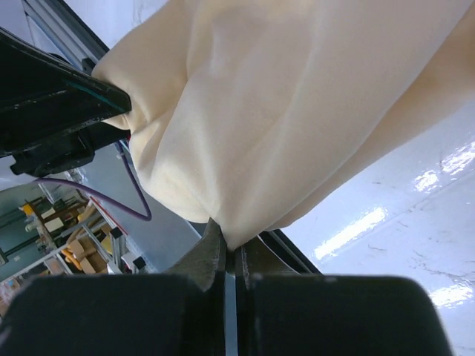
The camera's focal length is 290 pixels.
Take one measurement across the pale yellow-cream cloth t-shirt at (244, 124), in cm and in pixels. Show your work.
True size ~ 20.4 cm
Edge pixels: (113, 124), (431, 124)
Apparent size = 431 - 113 = 318 px
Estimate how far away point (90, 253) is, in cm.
312.3
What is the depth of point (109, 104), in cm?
19.1
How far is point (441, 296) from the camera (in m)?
0.211
